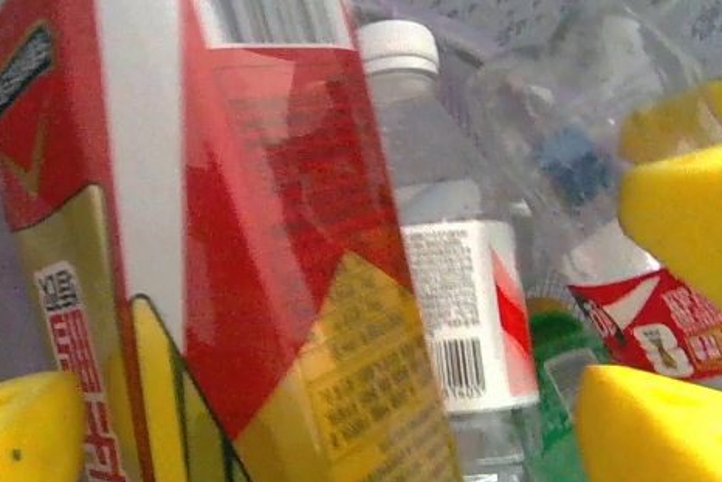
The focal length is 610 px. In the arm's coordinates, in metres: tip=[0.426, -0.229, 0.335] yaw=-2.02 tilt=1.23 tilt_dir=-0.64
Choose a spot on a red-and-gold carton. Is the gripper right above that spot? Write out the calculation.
Red-and-gold carton: pixel (219, 237)
Going straight down, the gripper lands at: (327, 403)
Error right in the image ≈ -0.023 m
Error up in the image ≈ 0.014 m
Image right, in the arm's axes = (cos(yaw), sin(yaw)) = (cos(-2.02), sin(-2.02)) = (-0.434, -0.901)
Image up, in the arm's axes = (-sin(yaw), cos(yaw)) = (0.901, -0.434)
Move = error right × image right + error up × image up = -0.023 × (-0.434, -0.901) + 0.014 × (0.901, -0.434) = (0.023, 0.015) m
Target = tip + move = (0.426, -0.229) + (0.023, 0.015) = (0.449, -0.214) m
Length of the move = √(0.023² + 0.015²) = 0.027 m
Lined up (within 0.02 m)? 0.027 ≥ 0.02, so no
